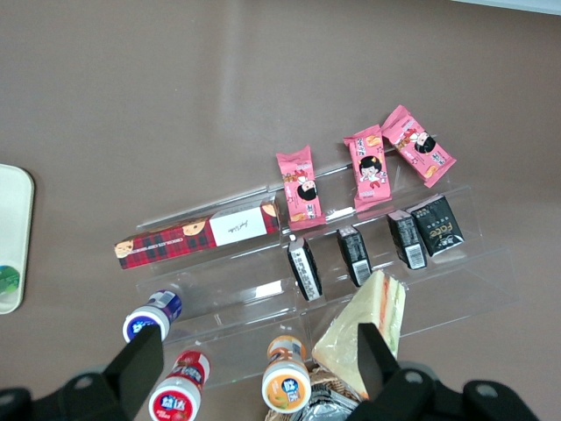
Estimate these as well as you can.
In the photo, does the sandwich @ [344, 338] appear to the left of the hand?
Nope.
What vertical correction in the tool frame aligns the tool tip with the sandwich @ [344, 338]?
Down by 13.0 cm.
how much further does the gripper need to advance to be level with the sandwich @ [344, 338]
23.2 cm.
